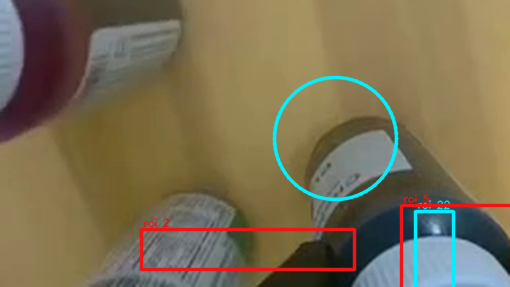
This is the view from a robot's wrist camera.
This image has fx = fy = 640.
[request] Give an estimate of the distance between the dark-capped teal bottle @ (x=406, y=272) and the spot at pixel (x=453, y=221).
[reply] roughly 0.015m
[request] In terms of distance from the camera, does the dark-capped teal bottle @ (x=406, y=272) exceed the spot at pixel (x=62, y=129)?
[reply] no
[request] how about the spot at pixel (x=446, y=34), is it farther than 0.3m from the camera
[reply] no
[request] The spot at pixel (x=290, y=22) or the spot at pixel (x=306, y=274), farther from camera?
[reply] the spot at pixel (x=290, y=22)
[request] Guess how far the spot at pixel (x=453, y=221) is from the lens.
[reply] roughly 0.097m
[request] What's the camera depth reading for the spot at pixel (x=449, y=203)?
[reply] roughly 0.099m
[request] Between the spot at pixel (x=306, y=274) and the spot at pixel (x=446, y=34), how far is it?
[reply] roughly 0.102m
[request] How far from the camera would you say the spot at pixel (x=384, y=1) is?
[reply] roughly 0.168m
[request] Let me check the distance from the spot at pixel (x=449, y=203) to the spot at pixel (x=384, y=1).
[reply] roughly 0.084m
